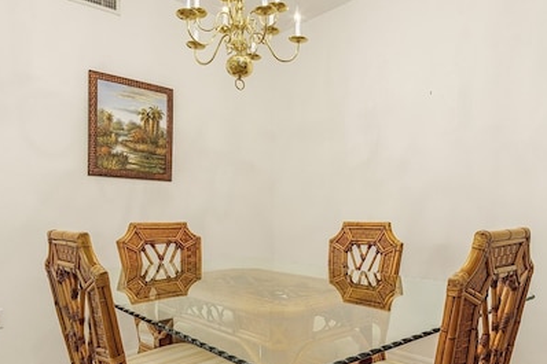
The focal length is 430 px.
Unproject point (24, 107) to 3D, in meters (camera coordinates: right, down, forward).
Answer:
(-1.53, -0.45, 2.78)

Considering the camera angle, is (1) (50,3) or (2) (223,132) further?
(2) (223,132)

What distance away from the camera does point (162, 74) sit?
3405mm

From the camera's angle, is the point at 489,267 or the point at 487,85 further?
the point at 487,85

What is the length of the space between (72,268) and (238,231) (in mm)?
2564

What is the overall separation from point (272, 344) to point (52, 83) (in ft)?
8.08

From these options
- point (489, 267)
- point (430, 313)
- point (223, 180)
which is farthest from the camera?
point (223, 180)

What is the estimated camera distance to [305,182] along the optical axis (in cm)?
372

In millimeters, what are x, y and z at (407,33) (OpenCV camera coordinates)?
(955, -1043, 3054)

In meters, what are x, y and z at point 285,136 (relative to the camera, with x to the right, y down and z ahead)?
(0.11, -0.40, 3.93)

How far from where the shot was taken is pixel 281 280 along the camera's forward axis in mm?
2195

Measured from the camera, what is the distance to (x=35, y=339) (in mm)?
2706

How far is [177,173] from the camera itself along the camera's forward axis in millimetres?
3434

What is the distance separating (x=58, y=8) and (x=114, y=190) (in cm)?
121

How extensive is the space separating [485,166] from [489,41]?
0.77m

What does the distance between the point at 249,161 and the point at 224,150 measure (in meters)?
0.26

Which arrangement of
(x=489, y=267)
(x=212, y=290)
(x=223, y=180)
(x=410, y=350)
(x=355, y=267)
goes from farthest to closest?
(x=223, y=180) > (x=410, y=350) > (x=355, y=267) > (x=212, y=290) > (x=489, y=267)

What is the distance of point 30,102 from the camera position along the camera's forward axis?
9.21 feet

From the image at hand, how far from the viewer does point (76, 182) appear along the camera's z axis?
9.68ft

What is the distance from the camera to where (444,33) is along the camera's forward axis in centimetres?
284

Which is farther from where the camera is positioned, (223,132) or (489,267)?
(223,132)

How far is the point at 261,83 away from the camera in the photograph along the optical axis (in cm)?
401

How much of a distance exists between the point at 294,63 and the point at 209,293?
8.45 feet
